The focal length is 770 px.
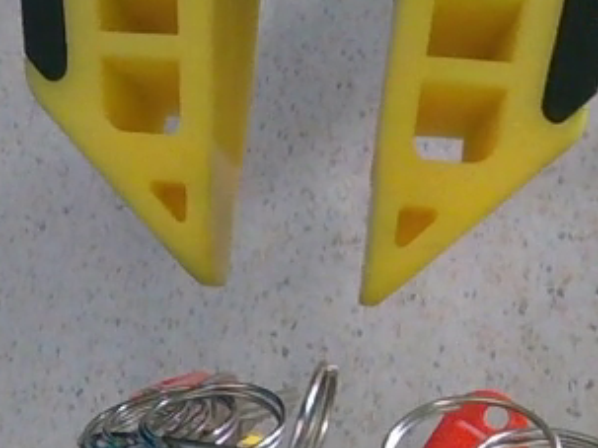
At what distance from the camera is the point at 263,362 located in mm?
338

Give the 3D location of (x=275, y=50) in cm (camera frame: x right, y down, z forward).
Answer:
(-1.2, -8.7, 39.3)

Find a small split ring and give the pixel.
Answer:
(312, 417)

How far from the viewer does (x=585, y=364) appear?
0.284 meters

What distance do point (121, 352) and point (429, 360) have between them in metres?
0.154

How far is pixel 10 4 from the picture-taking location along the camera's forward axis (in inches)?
19.63

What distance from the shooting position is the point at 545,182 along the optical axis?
0.313 m

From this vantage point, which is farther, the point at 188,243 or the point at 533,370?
the point at 533,370

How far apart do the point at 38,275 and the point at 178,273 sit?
3.61 inches

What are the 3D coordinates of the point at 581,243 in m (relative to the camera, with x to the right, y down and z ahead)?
(0.108, 0.008, 0.299)

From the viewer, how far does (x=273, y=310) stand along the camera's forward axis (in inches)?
13.58

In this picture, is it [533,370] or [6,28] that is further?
[6,28]

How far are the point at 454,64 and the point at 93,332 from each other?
320 mm

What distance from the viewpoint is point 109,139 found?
10.3cm

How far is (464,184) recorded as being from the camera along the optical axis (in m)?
0.101

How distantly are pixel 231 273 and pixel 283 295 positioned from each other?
0.098ft

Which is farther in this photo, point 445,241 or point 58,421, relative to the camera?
point 58,421

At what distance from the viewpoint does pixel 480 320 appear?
1.002 feet
